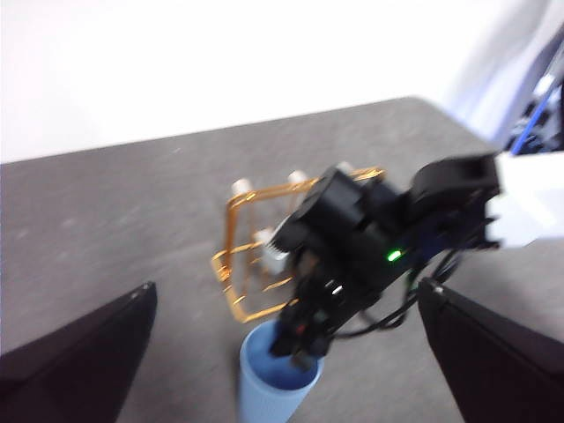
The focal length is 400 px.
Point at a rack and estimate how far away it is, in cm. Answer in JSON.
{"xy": [242, 264], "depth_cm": 62.4}
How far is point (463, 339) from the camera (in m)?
0.104
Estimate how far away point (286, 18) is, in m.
0.819
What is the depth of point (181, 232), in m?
0.662
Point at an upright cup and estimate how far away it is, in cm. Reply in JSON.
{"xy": [273, 392], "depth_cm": 37.6}
